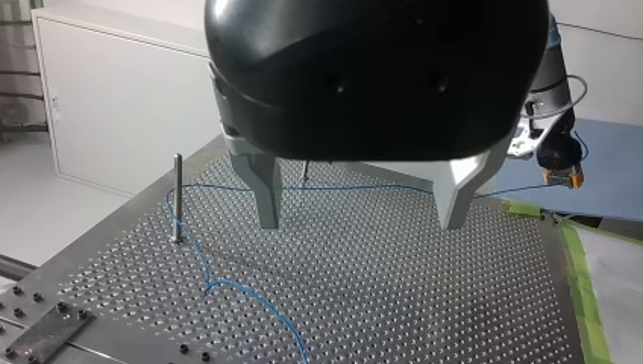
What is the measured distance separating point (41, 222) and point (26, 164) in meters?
0.48

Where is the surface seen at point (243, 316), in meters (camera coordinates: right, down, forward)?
(-0.116, 0.167, 0.642)

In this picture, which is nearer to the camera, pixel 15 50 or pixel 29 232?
pixel 29 232

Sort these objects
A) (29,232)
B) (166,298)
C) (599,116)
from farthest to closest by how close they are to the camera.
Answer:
(29,232) > (599,116) > (166,298)

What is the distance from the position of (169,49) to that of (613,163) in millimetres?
1437

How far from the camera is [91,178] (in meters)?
2.01

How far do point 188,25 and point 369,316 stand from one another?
155.8 centimetres

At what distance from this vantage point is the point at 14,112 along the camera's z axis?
216.9 cm

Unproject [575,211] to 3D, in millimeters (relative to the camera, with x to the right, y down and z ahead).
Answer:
(569, 34, 1058)

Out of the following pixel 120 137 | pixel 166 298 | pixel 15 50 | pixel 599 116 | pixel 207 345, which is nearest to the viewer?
pixel 207 345

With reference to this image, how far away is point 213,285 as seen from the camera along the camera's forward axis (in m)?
0.68

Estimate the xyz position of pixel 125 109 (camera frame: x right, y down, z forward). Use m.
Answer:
(-0.784, -0.336, 1.797)

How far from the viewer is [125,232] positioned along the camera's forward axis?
0.75 meters

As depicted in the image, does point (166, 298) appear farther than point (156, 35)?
No

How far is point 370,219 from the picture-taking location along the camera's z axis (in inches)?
36.07

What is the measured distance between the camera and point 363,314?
683 millimetres

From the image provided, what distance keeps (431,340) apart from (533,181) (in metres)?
0.67

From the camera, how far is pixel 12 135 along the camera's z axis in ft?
7.33

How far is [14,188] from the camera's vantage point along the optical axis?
6.298 feet

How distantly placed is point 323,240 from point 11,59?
197.9 centimetres

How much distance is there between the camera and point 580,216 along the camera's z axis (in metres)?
1.11

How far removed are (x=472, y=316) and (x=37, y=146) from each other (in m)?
2.26

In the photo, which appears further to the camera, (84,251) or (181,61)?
(181,61)
